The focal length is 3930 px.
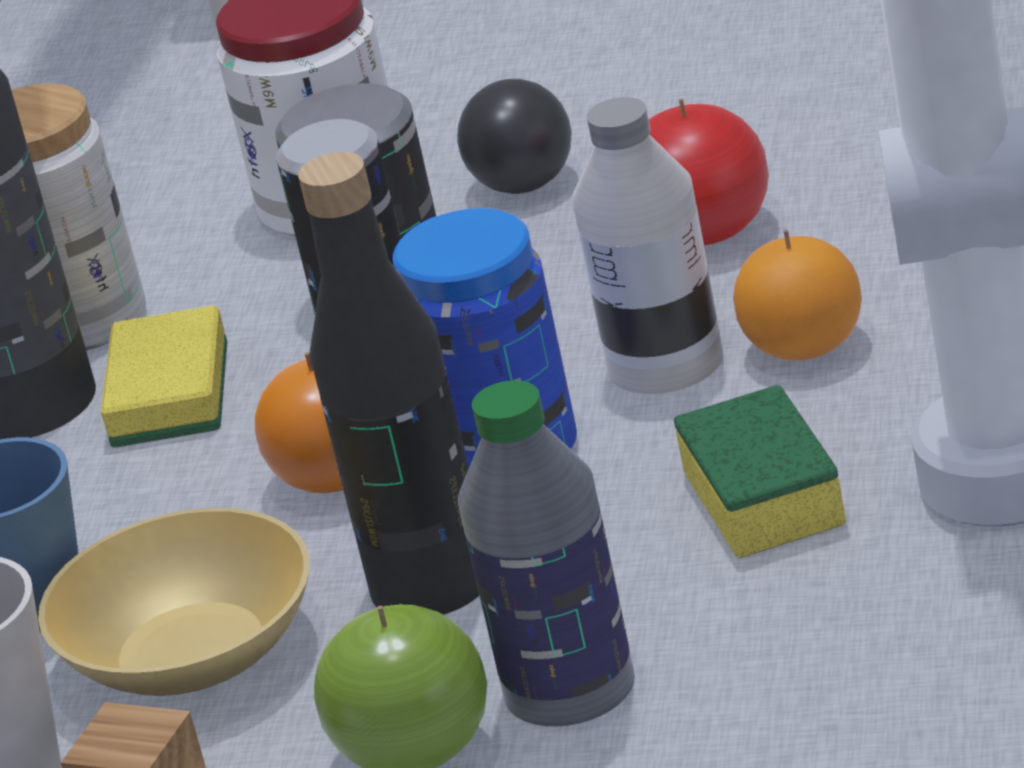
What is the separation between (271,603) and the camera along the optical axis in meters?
1.88

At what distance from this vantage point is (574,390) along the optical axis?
2013mm

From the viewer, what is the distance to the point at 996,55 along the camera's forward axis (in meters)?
1.74

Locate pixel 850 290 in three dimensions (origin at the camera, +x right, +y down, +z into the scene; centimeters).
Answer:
(17.0, -4.7, 197.1)

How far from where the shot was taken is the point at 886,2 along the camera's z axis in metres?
1.72

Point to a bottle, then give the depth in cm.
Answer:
(385,401), 180.1 cm

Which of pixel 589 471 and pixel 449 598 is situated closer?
pixel 589 471

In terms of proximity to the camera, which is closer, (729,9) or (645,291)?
(645,291)

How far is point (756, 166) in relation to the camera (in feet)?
6.83

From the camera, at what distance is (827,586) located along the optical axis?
182.7 cm

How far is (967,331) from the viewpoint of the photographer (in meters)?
1.80

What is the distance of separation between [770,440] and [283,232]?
1.389ft

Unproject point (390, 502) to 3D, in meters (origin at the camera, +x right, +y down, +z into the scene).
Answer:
(-0.057, 0.055, 1.831)

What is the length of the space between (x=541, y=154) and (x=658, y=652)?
17.19 inches

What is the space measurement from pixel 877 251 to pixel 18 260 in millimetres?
450

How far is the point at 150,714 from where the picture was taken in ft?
5.79

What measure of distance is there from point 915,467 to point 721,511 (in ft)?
0.34
